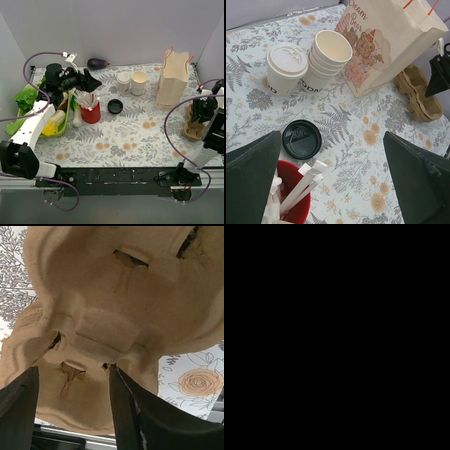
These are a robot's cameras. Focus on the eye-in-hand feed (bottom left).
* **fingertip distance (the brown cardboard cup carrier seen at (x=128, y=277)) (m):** 0.062
